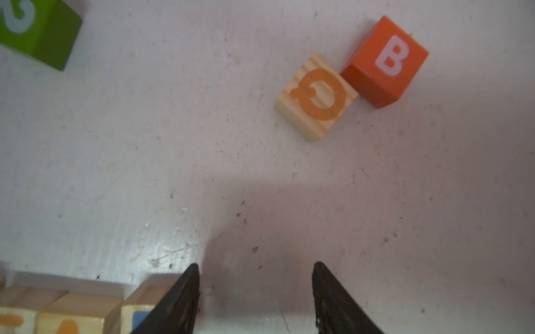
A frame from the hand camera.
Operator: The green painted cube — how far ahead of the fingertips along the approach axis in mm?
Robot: 48 millimetres
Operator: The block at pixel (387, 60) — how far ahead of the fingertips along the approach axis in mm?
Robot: 48 millimetres
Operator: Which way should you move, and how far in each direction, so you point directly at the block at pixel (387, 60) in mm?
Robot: 66 millimetres right, then 90 millimetres up
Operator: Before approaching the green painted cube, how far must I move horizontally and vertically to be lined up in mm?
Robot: 109 millimetres left, then 105 millimetres up
